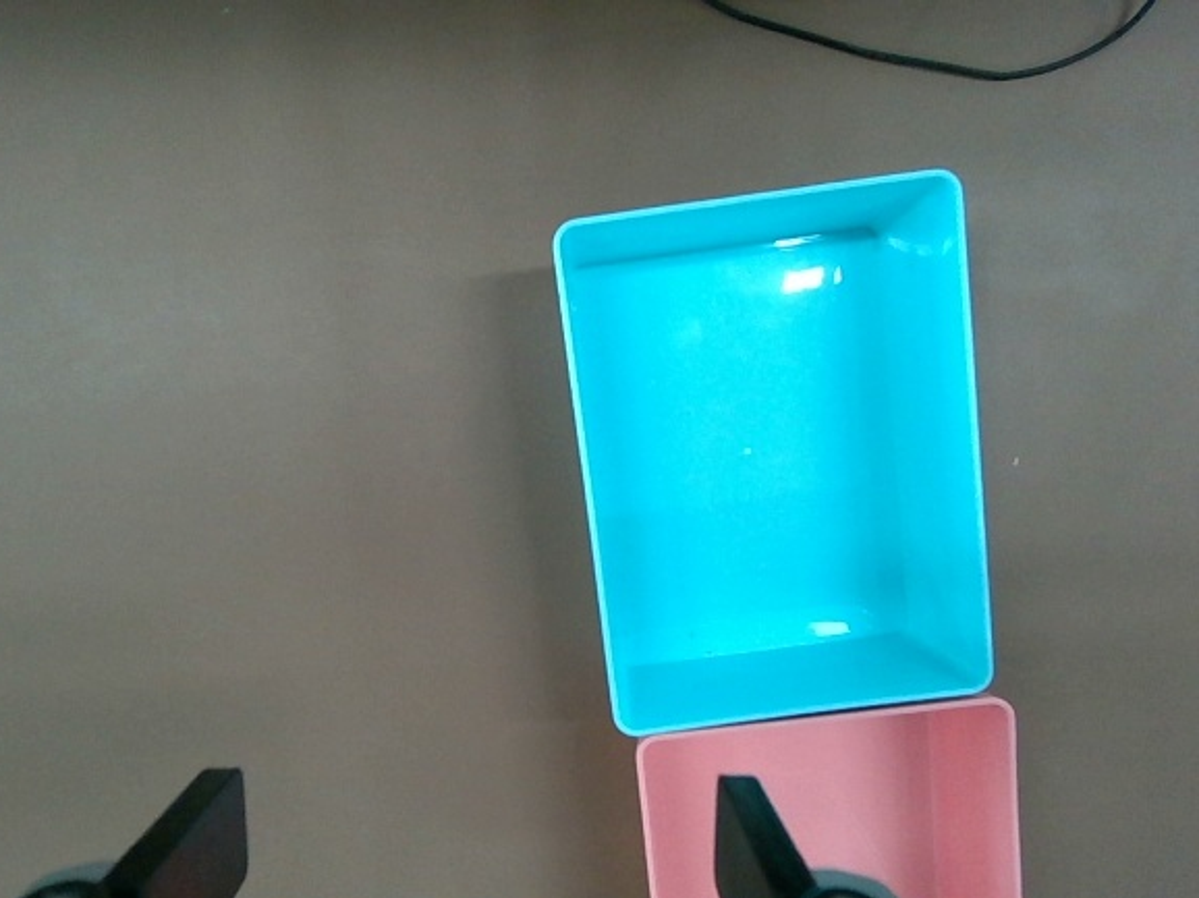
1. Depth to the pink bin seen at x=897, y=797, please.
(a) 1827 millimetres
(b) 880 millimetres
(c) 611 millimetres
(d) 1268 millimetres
c
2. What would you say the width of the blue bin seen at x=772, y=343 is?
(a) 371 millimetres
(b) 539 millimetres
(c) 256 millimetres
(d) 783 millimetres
c
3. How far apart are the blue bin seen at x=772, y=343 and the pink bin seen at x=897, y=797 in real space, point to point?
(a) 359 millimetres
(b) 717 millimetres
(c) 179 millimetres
a
